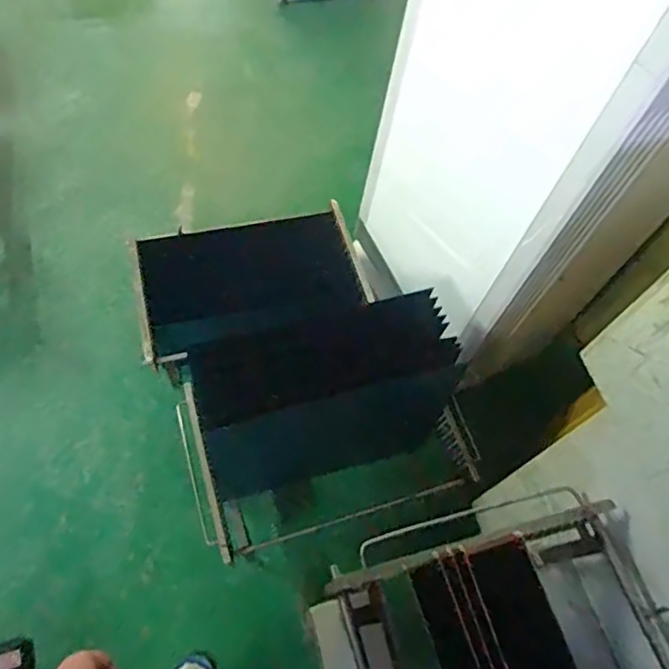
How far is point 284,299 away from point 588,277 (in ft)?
2.558

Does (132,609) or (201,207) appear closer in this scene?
(132,609)

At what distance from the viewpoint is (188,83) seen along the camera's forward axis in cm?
227.3

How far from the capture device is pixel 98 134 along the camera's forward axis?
1.960 metres

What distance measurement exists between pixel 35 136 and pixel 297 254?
3.801ft

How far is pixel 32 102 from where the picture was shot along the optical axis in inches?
79.90

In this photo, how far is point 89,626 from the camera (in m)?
1.347

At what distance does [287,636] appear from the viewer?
4.531ft

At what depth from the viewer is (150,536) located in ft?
4.762

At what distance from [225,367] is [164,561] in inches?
19.26

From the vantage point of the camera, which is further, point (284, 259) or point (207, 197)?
point (207, 197)

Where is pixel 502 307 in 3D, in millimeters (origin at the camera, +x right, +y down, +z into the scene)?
(375, -64, 1356)

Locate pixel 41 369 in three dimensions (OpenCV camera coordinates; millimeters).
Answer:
(-839, 100, 1635)

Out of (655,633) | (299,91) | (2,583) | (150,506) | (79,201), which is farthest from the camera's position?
(299,91)

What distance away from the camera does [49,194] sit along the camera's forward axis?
6.188ft

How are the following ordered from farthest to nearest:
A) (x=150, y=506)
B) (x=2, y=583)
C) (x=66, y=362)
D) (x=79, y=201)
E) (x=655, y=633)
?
(x=79, y=201)
(x=66, y=362)
(x=150, y=506)
(x=2, y=583)
(x=655, y=633)

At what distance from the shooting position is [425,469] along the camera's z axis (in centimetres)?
148.1

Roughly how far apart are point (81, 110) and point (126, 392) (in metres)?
1.093

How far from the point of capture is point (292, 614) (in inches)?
55.22

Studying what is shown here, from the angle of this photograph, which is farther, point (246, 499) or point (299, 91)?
point (299, 91)

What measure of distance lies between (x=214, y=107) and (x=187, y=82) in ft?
0.506

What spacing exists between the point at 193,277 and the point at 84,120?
909 millimetres

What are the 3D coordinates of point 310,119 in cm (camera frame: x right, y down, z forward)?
(-10.0, -90.3, 242.1)
